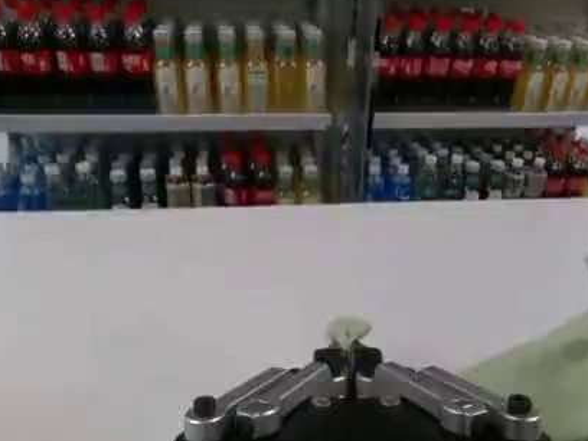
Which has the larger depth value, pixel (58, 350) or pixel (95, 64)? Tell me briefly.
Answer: Measured from the camera, the farther of pixel (58, 350) and pixel (95, 64) is pixel (95, 64).
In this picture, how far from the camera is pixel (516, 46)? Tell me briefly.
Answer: Looking through the camera, pixel (516, 46) is about 127.5 centimeters away.
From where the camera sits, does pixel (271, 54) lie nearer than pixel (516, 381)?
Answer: no
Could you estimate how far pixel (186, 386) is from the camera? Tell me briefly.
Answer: Pixel (186, 386) is at a depth of 31.3 centimeters.
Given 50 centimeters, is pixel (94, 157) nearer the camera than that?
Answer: no
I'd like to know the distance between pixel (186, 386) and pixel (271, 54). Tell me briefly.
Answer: The direct distance between pixel (186, 386) and pixel (271, 54) works out to 104.9 centimeters.
